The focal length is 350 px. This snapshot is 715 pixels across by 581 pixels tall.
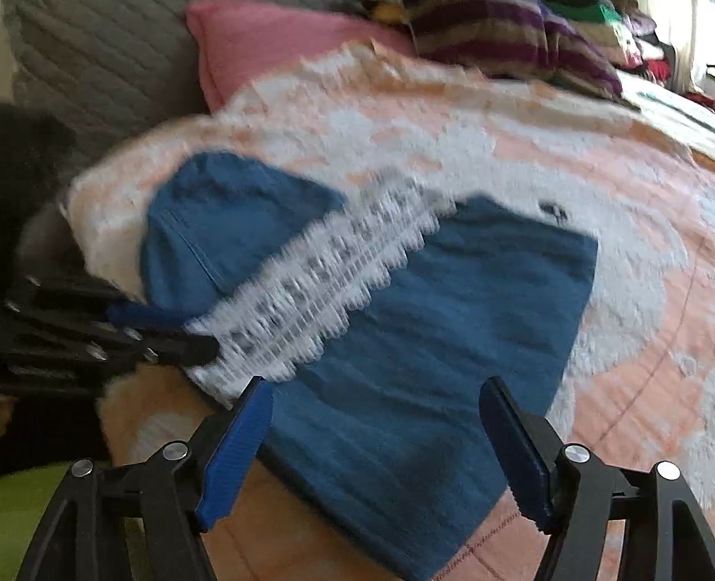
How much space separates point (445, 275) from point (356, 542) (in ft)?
0.49

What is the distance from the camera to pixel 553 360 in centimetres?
15.2

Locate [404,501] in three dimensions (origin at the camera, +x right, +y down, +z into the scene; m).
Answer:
(0.017, 0.079, 0.112)

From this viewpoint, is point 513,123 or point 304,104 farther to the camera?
point 304,104

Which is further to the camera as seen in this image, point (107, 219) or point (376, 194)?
point (107, 219)

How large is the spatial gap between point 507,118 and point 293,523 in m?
0.55

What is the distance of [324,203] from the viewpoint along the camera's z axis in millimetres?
275

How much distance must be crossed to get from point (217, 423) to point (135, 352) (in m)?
0.07

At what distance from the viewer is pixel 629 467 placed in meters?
0.11

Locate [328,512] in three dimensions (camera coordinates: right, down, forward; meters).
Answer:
(-0.012, 0.081, 0.109)

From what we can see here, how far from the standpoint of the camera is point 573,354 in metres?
0.17

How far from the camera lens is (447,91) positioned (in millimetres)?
515

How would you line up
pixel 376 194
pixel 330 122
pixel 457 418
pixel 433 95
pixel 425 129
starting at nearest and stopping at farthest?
pixel 457 418
pixel 376 194
pixel 425 129
pixel 330 122
pixel 433 95

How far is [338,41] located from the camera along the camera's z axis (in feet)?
1.92

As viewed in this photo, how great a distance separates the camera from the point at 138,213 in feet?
1.07

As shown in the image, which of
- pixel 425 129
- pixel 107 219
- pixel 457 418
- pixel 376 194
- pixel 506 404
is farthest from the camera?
pixel 425 129

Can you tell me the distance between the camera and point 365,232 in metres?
0.21

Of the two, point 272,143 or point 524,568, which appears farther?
point 272,143

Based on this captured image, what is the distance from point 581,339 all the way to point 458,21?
0.70 metres

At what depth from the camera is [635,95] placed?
686 mm

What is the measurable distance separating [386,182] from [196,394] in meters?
0.19

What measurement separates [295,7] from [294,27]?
0.18 metres

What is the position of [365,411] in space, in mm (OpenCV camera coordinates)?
(3, 53, 145)
